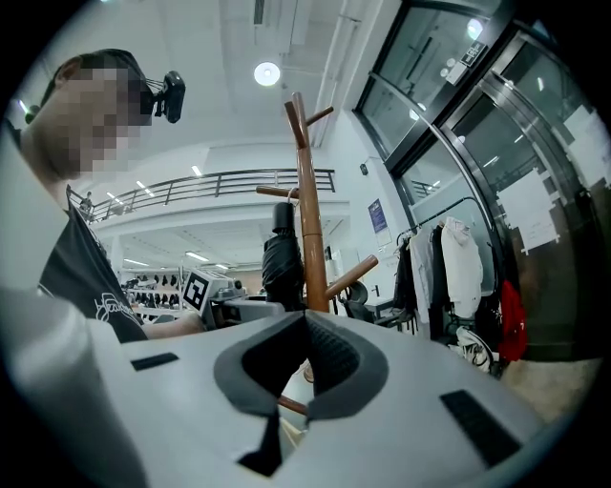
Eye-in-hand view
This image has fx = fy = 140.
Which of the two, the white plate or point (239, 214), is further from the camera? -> No white plate in this image.
Q: distance between point (368, 243) and the coat stand near (307, 220)? (in metres) -> 2.18m.
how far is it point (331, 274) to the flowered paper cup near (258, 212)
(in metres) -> Not in view.
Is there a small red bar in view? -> No.
Where in the image do you see the umbrella, and how far from the camera (in metres)? -> (282, 258), 0.21m
